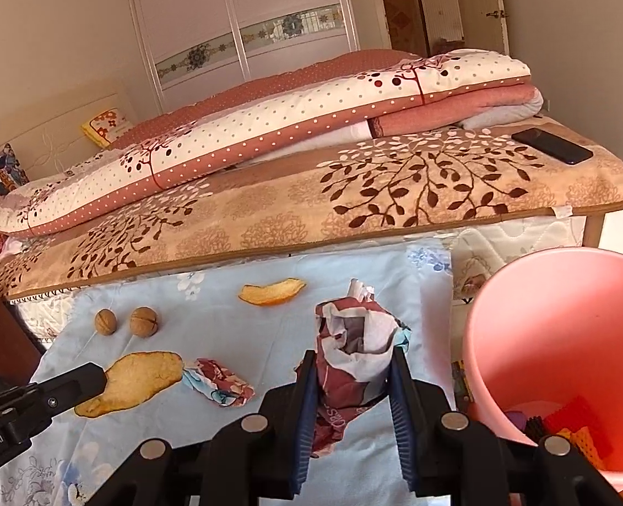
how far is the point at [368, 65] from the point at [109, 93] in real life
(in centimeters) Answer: Estimated: 181.5 cm.
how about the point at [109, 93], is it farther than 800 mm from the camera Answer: Yes.
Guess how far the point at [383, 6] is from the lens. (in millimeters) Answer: About 2475 mm from the camera.
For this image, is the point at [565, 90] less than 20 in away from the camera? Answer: No.
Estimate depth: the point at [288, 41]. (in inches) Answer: Maybe 88.3 in.
